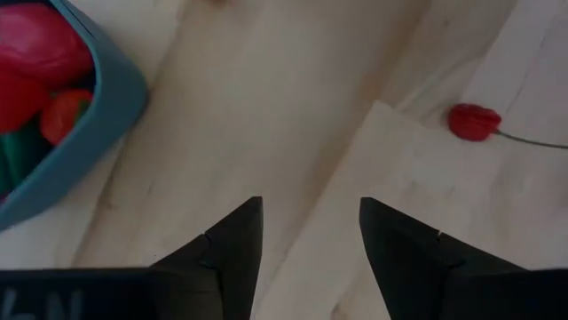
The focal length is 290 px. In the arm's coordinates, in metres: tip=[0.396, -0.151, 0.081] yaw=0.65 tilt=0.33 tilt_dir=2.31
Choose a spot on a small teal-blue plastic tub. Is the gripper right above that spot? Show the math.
Small teal-blue plastic tub: pixel (115, 110)
Where the gripper would land: (305, 189)
Error right in the image ≈ -0.106 m
Error up in the image ≈ 0.048 m
Image right, in the arm's axes = (cos(yaw), sin(yaw)) = (cos(0.65), sin(0.65)) = (0.796, 0.605)
Image up, in the arm's axes = (-sin(yaw), cos(yaw)) = (-0.605, 0.796)
Move = error right × image right + error up × image up = -0.106 × (0.796, 0.605) + 0.048 × (-0.605, 0.796) = (-0.113, -0.026) m
Target = tip + move = (0.396, -0.151) + (-0.113, -0.026) = (0.283, -0.177) m
Length of the move = √((-0.113)² + (-0.026)²) = 0.116 m
Lined up (within 0.02 m)? 0.116 ≥ 0.02, so no
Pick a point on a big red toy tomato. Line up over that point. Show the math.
Big red toy tomato: pixel (62, 115)
Where the gripper would land: (305, 189)
Error right in the image ≈ -0.141 m
Error up in the image ≈ 0.047 m
Image right, in the arm's axes = (cos(yaw), sin(yaw)) = (cos(0.65), sin(0.65)) = (0.796, 0.605)
Image up, in the arm's axes = (-sin(yaw), cos(yaw)) = (-0.605, 0.796)
Move = error right × image right + error up × image up = -0.141 × (0.796, 0.605) + 0.047 × (-0.605, 0.796) = (-0.141, -0.048) m
Target = tip + move = (0.396, -0.151) + (-0.141, -0.048) = (0.255, -0.199) m
Length of the move = √((-0.141)² + (-0.048)²) = 0.149 m
Lined up before the move (within 0.02 m)? 0.149 ≥ 0.02, so no
